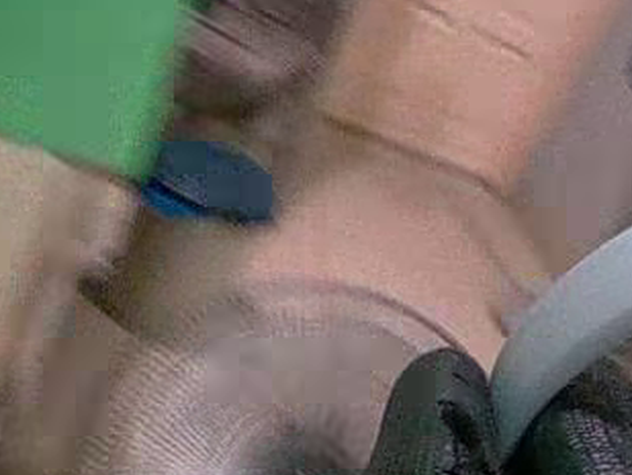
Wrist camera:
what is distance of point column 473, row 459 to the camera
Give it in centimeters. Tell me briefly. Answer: Somewhere near 6.7cm.
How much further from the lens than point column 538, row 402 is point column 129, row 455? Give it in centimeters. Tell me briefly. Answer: Roughly 71.3cm.
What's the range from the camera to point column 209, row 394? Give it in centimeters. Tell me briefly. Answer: Approximately 78.7cm.
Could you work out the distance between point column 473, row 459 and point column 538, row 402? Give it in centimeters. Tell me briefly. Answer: Around 1.1cm.
